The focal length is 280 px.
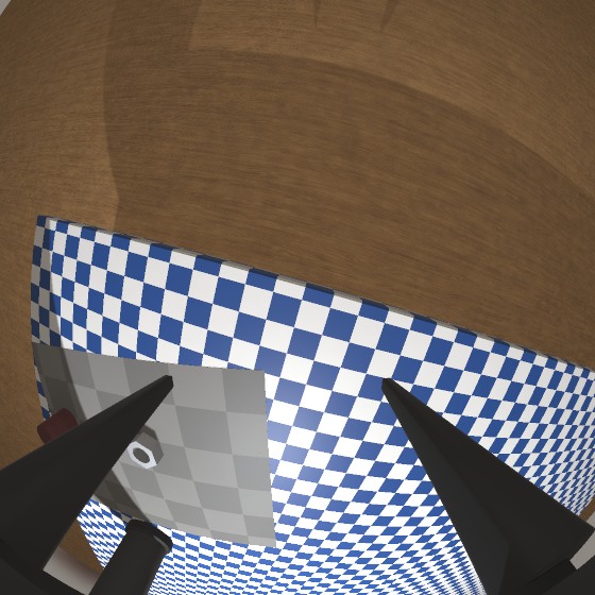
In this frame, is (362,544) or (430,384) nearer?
(430,384)

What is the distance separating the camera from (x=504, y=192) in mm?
897

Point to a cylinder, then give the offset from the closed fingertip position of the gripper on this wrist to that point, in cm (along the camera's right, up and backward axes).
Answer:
(56, 425), offset (-31.0, -12.9, -12.2)

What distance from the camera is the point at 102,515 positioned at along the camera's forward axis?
0.33 metres

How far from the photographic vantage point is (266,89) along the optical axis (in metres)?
0.89

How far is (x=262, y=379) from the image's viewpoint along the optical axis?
0.834 ft

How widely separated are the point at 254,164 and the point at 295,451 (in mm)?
950

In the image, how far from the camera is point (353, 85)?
2.835 feet

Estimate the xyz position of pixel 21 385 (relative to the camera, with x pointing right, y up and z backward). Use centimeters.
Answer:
(-193.8, -61.6, -122.4)

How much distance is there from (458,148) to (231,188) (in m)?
0.91

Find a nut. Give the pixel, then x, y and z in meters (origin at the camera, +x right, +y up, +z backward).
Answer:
[147, 445], at (-0.173, -0.171, -0.261)

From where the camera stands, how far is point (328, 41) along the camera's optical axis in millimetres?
827

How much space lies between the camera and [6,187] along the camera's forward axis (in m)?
0.99

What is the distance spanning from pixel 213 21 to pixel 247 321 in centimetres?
147.0

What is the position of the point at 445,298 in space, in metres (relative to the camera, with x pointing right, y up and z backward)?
(0.575, -0.002, -0.987)

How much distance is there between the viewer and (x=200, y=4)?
792 mm

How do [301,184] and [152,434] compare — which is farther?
[301,184]

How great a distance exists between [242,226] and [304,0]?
3.818 feet

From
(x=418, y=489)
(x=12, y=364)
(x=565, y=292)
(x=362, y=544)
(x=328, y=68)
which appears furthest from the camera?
(x=12, y=364)
